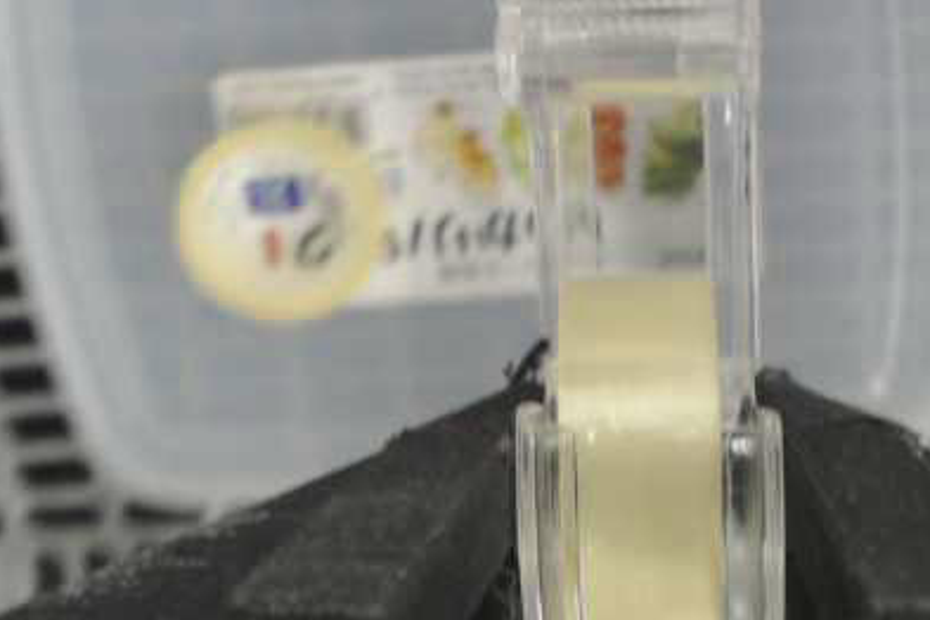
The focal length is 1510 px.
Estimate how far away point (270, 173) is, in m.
0.320
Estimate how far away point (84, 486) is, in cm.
41.4
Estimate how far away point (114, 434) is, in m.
0.348
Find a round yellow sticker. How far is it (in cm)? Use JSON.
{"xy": [280, 202], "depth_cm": 32.3}
